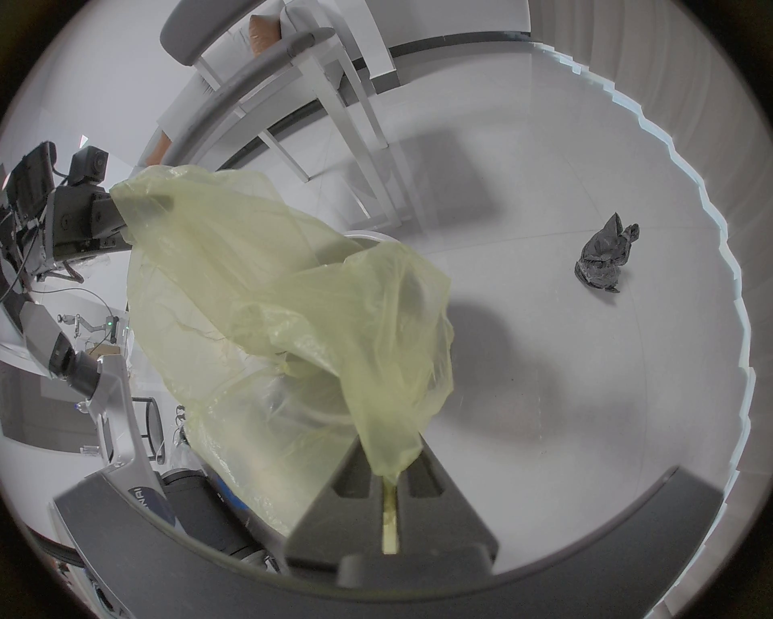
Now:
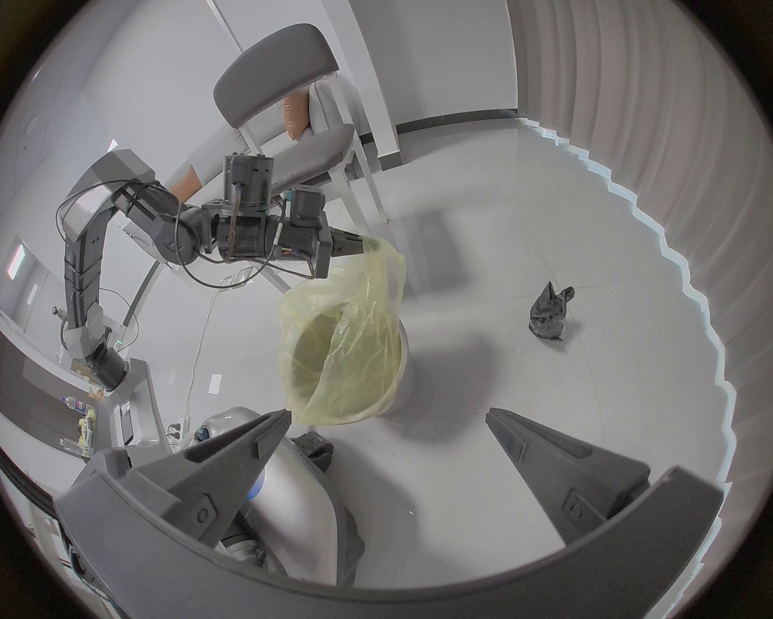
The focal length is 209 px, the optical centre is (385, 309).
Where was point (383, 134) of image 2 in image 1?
[375, 53]
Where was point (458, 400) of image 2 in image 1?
[489, 364]
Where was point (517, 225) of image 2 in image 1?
[549, 149]
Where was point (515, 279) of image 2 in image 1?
[554, 211]
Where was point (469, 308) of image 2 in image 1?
[500, 245]
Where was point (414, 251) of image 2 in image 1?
[423, 177]
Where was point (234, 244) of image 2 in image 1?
moved
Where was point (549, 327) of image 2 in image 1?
[608, 274]
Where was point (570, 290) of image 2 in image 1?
[635, 229]
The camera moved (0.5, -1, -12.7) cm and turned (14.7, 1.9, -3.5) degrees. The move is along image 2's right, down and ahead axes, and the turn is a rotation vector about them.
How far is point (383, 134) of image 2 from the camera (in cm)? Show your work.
In image 1: (375, 53)
Lens distortion: too large to triangulate
Estimated depth ~ 99.3 cm
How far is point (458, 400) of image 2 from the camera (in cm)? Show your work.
In image 1: (489, 364)
Lens distortion: too large to triangulate
Estimated depth ~ 46.8 cm
